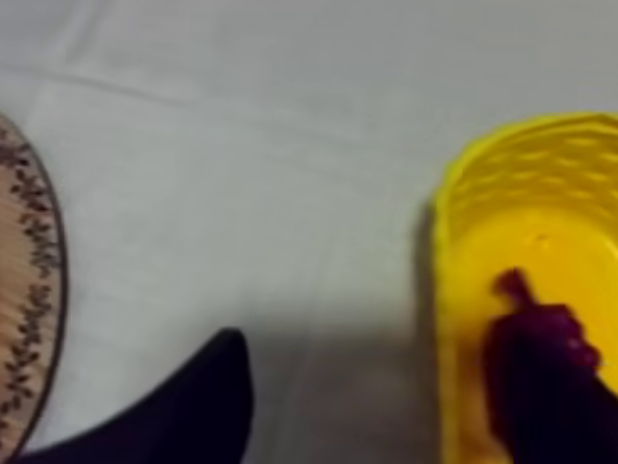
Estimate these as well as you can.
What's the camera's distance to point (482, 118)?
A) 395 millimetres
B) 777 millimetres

A

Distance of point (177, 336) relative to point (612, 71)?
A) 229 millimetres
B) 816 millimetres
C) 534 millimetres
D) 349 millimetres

D

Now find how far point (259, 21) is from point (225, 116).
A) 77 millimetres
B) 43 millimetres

A

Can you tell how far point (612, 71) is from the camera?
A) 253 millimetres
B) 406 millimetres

B

